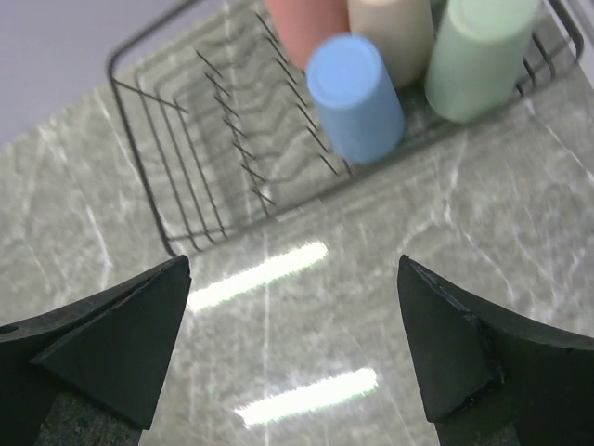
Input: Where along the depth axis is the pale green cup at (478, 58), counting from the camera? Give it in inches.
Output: ~10.7 in.
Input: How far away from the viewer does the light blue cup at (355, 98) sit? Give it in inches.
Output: ~11.0 in.
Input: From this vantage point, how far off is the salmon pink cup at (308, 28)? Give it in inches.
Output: ~13.7 in.
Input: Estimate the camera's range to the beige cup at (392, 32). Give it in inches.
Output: ~11.7 in.
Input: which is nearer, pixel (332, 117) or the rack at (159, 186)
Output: Pixel (332, 117).
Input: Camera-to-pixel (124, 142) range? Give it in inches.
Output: ~21.0 in.
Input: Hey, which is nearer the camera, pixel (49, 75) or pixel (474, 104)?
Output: Pixel (474, 104).
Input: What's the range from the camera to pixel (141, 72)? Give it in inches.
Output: ~20.9 in.
